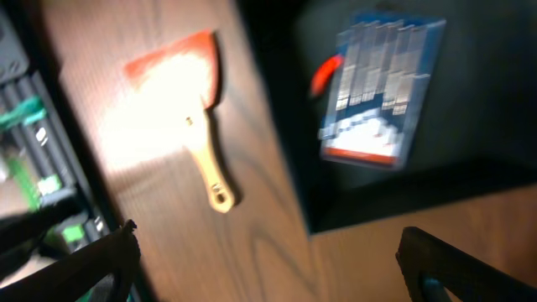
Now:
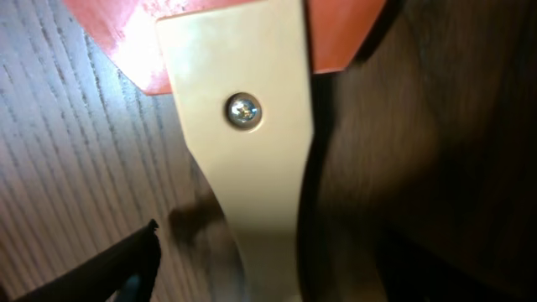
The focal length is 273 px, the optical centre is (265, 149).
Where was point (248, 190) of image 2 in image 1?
[195, 142]
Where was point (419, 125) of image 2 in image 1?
[240, 116]
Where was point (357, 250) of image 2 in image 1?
[239, 162]
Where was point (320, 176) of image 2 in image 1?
[220, 138]
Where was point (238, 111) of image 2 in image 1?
[188, 121]
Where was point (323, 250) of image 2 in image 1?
[229, 164]
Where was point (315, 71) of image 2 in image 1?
[203, 108]
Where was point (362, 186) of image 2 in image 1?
[232, 138]
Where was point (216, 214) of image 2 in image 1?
[193, 159]
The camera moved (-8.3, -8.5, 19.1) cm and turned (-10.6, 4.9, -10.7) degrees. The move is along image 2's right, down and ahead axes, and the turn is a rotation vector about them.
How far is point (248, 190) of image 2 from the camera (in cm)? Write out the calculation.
Same point in image 1: (195, 142)
Lens distortion: small
With the camera's turn undone = (195, 142) rotated by (10.6, -4.9, 10.7) degrees = (175, 74)
Shift in y = 74 - 190 = -116 px
Pixels from centre = 74 - 149 = -75 px
Depth = (focal length · move down - pixels from centre · move ahead) / shift = (273 · (-8.5) - (-75) · 19.1) / (-116) = (-2320.5 - (-1432.5)) / (-116) = -888 / (-116) = 7.7 cm
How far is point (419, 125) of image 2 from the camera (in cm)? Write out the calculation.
Same point in image 1: (240, 116)
Lens distortion: small
With the camera's turn undone = (240, 116) rotated by (10.6, -4.9, 10.7) degrees = (227, 56)
Shift in x = 227 - 419 = -192 px
Pixels from centre = 227 - 265 = -38 px
Depth = (focal length · move right - pixels from centre · move ahead) / shift = (273 · (-8.3) - (-38) · 19.1) / (-192) = (-2265.9 - (-725.8)) / (-192) = -1540.1 / (-192) = 8.0 cm
